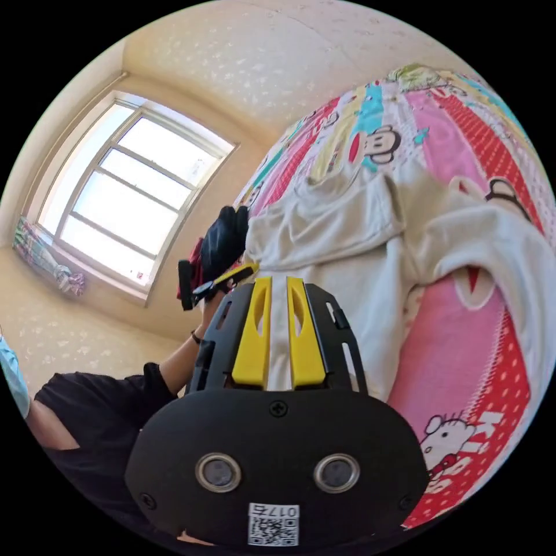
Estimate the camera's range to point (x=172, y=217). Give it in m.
I'd say 1.39 m.
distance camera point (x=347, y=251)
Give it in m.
0.24 m, roughly.
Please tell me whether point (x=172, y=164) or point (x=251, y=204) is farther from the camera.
Probably point (x=172, y=164).
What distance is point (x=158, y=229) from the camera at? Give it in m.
It's about 1.35 m away.
